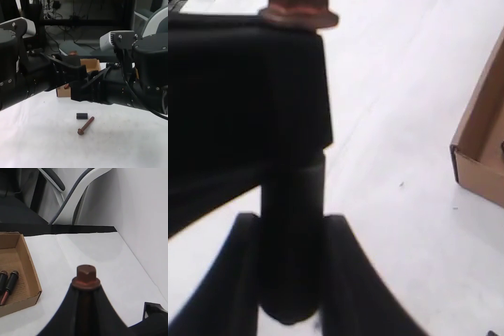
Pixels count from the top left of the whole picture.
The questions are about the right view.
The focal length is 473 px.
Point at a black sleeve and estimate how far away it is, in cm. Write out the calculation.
Location: (294, 248)
Edge pixels: (288, 324), (295, 170)
Apparent size = √((295 - 288)² + (324 - 170)²) = 154 px
Real size ≈ 3.8 cm
Distance = focal length × real size / apparent size = 473 × 3.8 / 154 = 11.7 cm
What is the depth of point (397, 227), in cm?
36.2
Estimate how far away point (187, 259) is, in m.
0.412
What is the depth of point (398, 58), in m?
0.475
